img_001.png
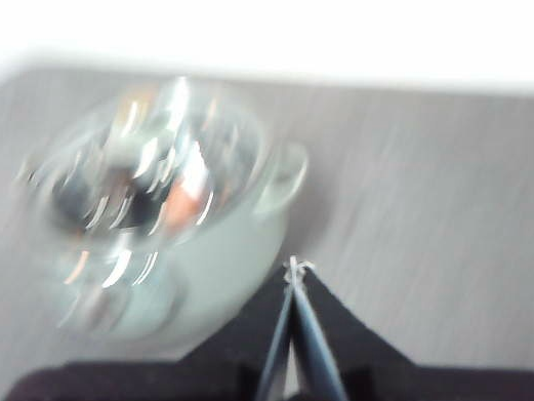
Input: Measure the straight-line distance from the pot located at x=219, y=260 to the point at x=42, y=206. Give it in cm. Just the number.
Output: 17.2
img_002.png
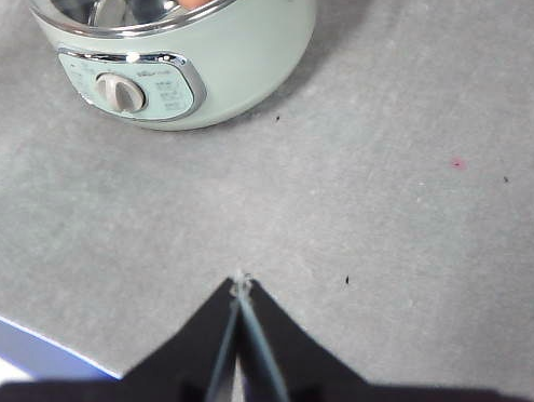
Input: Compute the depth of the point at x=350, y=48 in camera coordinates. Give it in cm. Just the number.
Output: 46.9
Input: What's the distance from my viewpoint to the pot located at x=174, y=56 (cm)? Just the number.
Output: 35.0
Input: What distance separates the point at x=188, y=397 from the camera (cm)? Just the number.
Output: 6.2
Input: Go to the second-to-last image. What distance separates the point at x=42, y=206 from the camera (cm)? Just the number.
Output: 44.4
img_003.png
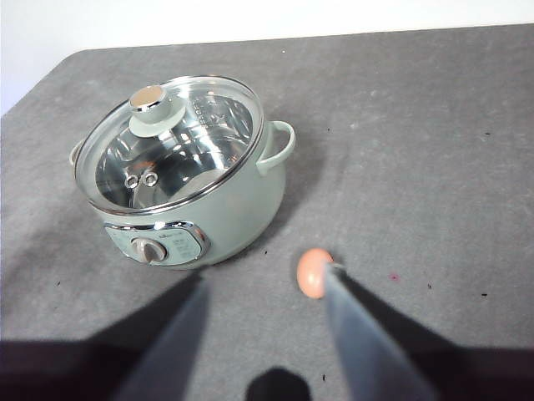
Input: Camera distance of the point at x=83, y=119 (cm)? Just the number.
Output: 77.7
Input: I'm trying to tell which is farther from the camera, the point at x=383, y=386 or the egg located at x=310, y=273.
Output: egg located at x=310, y=273
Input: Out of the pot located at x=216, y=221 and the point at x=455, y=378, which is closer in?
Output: point at x=455, y=378
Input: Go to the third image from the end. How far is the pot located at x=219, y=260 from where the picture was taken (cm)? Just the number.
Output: 42.3
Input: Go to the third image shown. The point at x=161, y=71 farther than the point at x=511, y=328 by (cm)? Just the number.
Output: 46.9
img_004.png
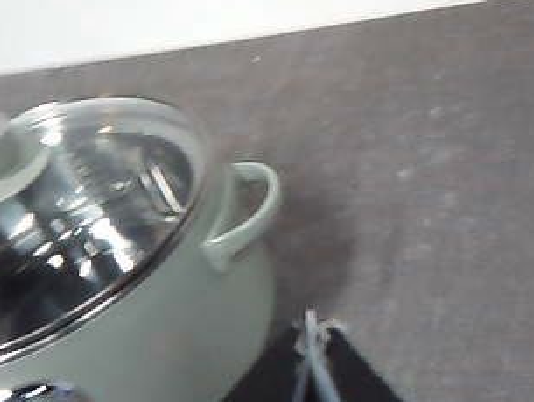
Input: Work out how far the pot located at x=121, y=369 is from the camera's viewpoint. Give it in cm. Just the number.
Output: 39.9
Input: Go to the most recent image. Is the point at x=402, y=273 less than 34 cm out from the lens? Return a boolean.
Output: False
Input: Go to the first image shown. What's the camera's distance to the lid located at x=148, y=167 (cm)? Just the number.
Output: 53.3
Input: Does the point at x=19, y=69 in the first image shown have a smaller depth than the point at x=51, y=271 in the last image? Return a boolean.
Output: False
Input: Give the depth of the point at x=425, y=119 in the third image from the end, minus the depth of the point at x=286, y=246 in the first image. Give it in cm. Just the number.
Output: -10.8
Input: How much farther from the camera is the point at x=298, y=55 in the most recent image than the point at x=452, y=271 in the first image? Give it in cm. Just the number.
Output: 33.4
